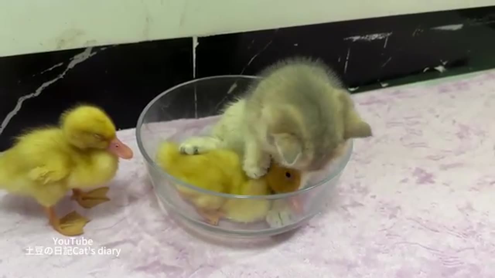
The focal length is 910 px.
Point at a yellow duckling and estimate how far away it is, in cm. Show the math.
Location: (224, 182)
Endpoints: (157, 163), (298, 205)
Size in the image = √((298 − 157)² + (205 − 163)²) = 147 px
Actual size ≈ 14.1 cm
Distance from the camera = focal length × actual size ÷ size in the image = 910 × 14.1 ÷ 147 = 87.3 cm
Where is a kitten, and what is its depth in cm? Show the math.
Location: (286, 120)
Endpoints: (181, 150), (352, 100)
Size in the image = √((352 − 181)² + (150 − 100)²) = 178 px
Actual size ≈ 16.4 cm
Distance from the camera = focal length × actual size ÷ size in the image = 910 × 16.4 ÷ 178 = 83.8 cm
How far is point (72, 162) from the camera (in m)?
0.85
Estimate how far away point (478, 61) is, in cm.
120.1
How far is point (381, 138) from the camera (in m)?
1.04
